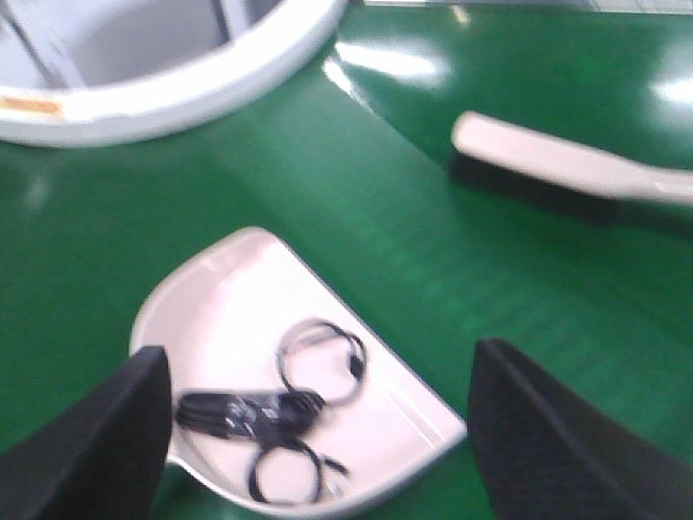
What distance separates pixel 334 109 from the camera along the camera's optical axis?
24.11 inches

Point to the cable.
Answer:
(278, 408)

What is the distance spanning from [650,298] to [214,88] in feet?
1.422

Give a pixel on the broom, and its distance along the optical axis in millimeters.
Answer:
(577, 169), 474 millimeters

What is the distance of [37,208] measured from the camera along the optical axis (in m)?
0.560

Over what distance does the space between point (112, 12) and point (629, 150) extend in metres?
0.871

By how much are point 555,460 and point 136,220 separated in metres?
0.514

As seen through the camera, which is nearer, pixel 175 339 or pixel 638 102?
pixel 175 339

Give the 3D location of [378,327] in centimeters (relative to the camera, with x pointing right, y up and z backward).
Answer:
(2.5, -5.3, -46.8)

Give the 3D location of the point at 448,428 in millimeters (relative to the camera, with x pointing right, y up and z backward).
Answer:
(69, -115, -416)

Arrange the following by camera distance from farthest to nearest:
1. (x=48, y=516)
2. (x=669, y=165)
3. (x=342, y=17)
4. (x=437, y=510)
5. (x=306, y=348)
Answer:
(x=342, y=17)
(x=669, y=165)
(x=306, y=348)
(x=437, y=510)
(x=48, y=516)

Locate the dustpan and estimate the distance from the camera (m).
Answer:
[242, 320], 0.474 m

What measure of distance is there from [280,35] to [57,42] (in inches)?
21.91

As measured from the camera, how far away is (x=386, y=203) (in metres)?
0.538

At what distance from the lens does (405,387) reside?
435 mm

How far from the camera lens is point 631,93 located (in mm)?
600

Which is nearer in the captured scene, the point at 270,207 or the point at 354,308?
the point at 354,308

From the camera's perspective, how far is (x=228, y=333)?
46.9 cm

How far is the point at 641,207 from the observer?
51.5 centimetres

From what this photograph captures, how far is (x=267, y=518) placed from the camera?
39.6 centimetres
